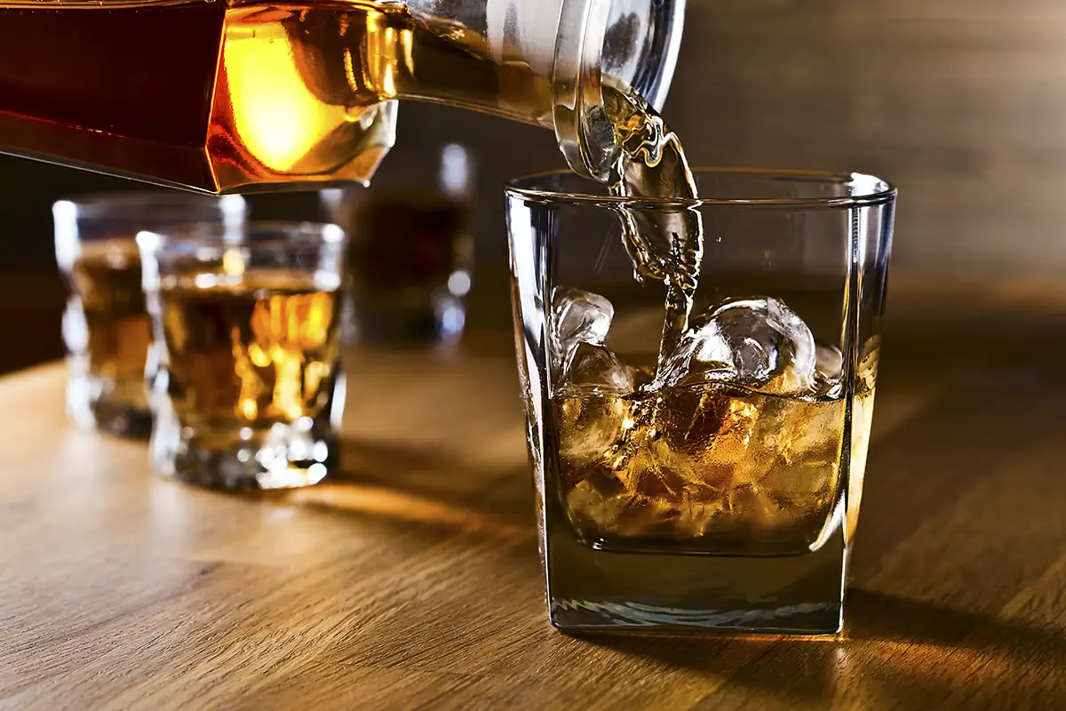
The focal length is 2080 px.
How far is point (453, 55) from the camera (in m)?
0.46
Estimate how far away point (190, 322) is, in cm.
58.3
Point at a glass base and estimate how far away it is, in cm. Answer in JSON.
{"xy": [694, 588], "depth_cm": 44.7}
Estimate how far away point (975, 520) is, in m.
0.54
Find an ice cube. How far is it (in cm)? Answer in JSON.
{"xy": [746, 350], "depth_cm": 43.8}
